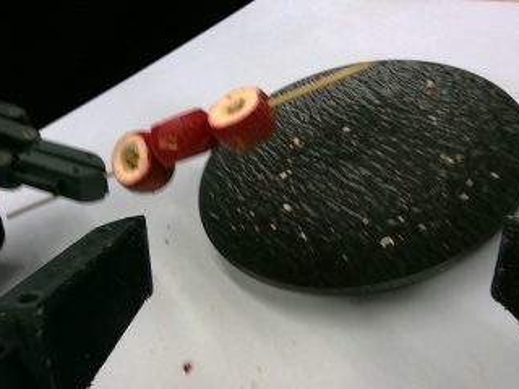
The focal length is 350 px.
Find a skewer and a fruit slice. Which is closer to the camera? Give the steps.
Skewer: pixel (347, 72), depth ≈ 27.9 cm
Fruit slice: pixel (242, 117), depth ≈ 14.4 cm
Depths: 14.4 < 27.9
Closer: fruit slice
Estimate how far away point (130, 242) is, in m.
0.081
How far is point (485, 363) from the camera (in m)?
0.147
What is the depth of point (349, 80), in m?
0.289
